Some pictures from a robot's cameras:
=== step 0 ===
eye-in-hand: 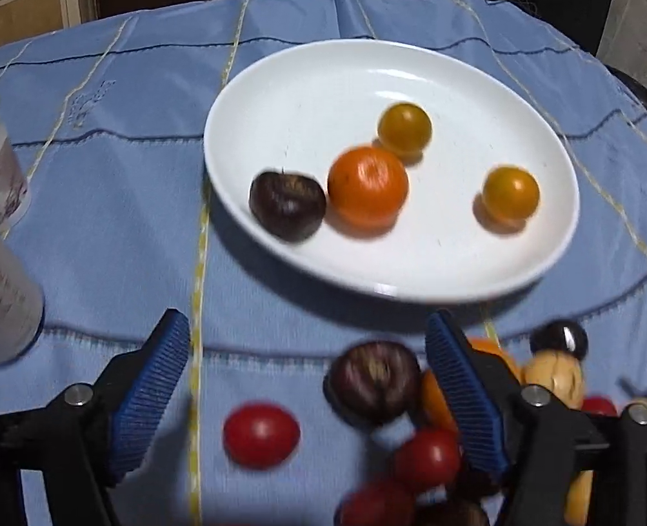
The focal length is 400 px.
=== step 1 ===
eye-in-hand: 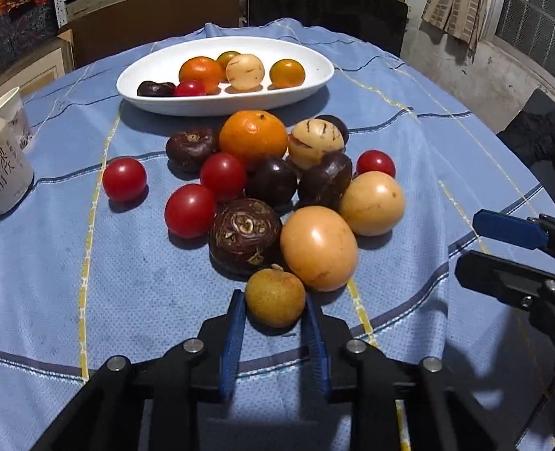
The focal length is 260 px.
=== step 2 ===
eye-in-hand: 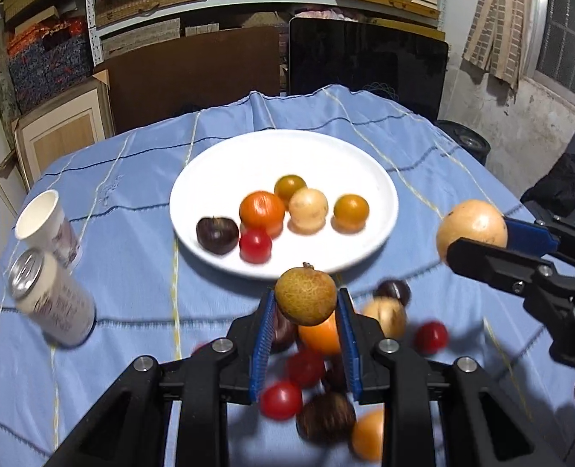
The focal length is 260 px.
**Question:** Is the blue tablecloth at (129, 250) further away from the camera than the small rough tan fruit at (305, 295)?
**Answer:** yep

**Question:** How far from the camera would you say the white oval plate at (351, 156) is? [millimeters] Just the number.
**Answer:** 343

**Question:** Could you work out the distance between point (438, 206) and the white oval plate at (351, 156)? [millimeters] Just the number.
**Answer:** 136

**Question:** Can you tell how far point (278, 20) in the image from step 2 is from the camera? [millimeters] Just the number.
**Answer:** 979

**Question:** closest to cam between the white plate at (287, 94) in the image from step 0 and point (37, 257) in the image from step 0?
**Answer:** point (37, 257) in the image from step 0

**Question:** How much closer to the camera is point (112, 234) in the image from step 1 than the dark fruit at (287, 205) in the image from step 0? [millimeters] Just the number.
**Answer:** 61

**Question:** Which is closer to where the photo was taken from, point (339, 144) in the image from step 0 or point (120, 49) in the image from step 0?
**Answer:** point (339, 144) in the image from step 0

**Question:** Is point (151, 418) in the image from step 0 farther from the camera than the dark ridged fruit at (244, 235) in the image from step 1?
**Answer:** nope

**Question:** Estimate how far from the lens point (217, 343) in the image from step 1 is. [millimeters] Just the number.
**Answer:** 80

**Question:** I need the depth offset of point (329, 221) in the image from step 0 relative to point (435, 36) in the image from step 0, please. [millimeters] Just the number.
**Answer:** -168

